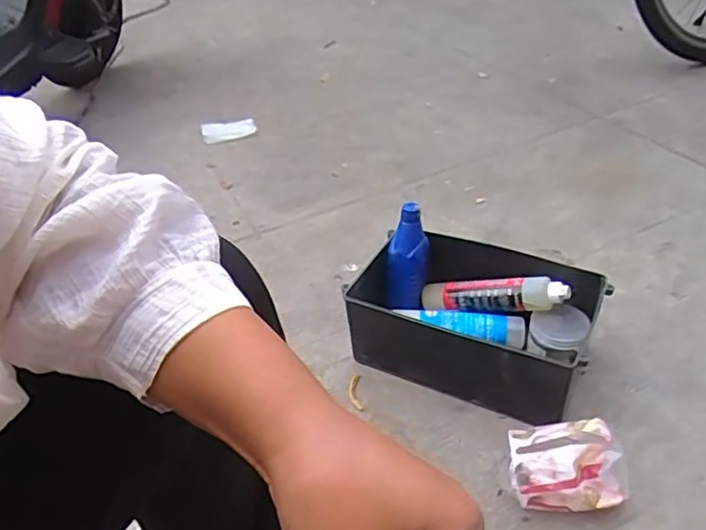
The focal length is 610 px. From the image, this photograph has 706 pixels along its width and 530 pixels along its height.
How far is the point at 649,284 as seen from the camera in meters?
1.040

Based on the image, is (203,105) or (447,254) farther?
(203,105)

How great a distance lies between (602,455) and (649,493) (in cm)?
8.7

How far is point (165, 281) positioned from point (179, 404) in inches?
2.29

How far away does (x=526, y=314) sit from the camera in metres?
0.909

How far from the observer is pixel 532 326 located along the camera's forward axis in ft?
2.918

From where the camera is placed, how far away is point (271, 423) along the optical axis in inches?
9.73

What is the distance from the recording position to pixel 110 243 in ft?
0.952

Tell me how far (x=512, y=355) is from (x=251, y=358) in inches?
22.16

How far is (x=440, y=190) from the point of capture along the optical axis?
4.458 feet

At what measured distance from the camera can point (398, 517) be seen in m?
0.228

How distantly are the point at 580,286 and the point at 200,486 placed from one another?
2.127 feet

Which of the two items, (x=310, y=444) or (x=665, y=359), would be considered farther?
(x=665, y=359)

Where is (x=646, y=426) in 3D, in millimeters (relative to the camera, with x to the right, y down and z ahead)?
(395, 218, 816)

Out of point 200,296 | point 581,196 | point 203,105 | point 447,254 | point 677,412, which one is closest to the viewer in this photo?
point 200,296

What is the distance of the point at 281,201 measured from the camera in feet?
4.724

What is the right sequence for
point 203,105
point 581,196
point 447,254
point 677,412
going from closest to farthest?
point 677,412
point 447,254
point 581,196
point 203,105

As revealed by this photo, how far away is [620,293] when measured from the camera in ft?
3.320

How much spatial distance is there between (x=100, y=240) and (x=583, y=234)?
104.0cm

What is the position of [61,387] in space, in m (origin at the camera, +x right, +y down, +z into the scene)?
(-0.168, 0.071, 0.351)

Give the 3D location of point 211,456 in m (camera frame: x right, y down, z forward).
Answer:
(-0.089, 0.120, 0.382)

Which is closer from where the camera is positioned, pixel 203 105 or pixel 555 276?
pixel 555 276

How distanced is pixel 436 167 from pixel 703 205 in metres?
0.552
